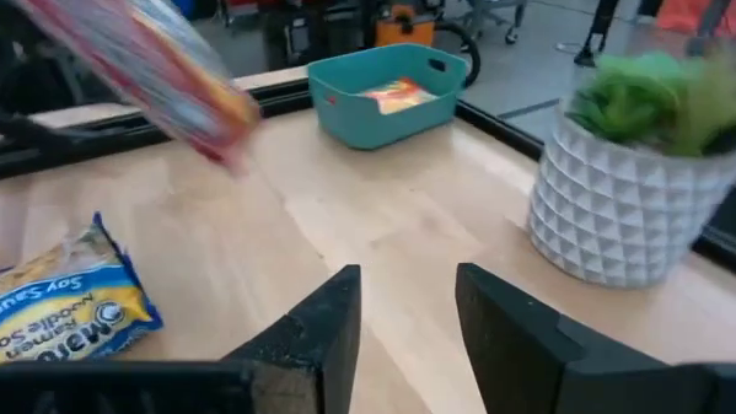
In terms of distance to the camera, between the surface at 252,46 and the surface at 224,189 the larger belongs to the surface at 252,46.
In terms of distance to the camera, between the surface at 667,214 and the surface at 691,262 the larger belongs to the surface at 691,262.
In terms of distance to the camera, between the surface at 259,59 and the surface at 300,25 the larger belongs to the surface at 259,59.
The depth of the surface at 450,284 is 330 millimeters.
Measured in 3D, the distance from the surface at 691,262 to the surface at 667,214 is 120 millimeters.
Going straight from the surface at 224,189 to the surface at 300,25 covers 2455 millimeters.
